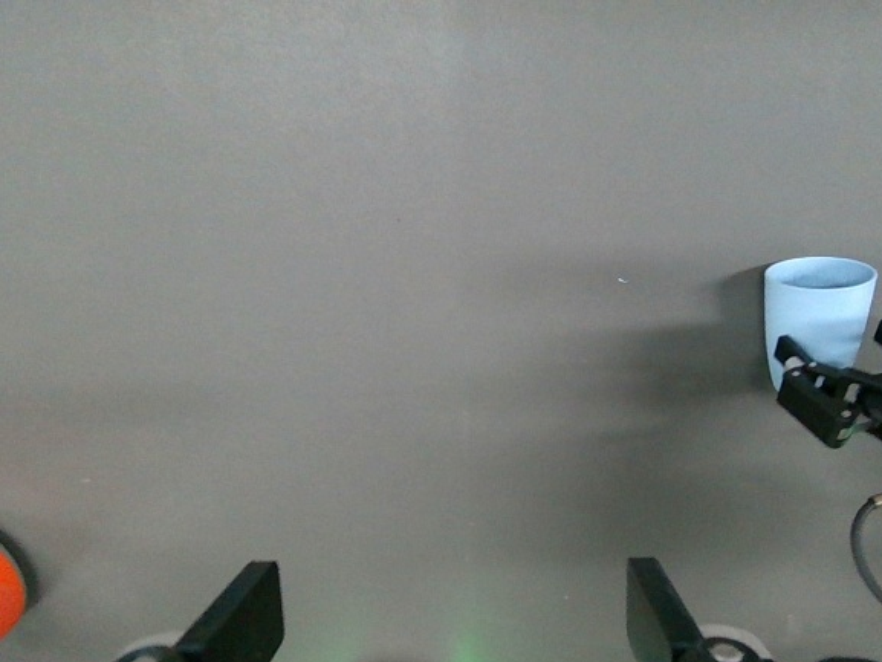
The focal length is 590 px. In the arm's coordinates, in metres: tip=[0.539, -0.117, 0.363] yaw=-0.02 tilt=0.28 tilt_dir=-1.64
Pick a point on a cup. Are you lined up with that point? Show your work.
Cup: pixel (817, 297)
Where the gripper would land: (486, 291)
Error right in the picture ≈ 0.256 m
Error up in the picture ≈ 0.005 m
Picture right, in the arm's axes = (cos(yaw), sin(yaw)) = (cos(-0.02), sin(-0.02)) = (1.000, -0.020)
Picture up, in the arm's axes = (-sin(yaw), cos(yaw)) = (0.020, 1.000)
Move = error right × picture right + error up × picture up = 0.256 × (1.000, -0.020) + 0.005 × (0.020, 1.000) = (0.256, 0.000) m
Target = tip + move = (0.539, -0.117) + (0.256, 0.000) = (0.795, -0.117) m
Length of the move = √(0.256² + 0.000²) = 0.256 m
Lined up (within 0.02 m)? 0.256 ≥ 0.02, so no
